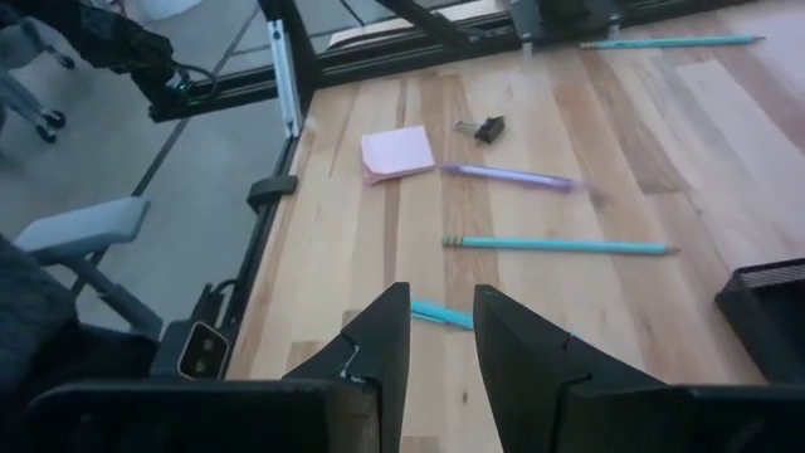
[request] After mirroring the image left-to-right, on which side of the gripper, right or left, would the black clip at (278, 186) sit?
[a] right
[b] left
[reply] a
[request] Suppose a half-photo thumbnail must include the black clip. Which half, left or right, should it show?
[a] right
[b] left
[reply] b
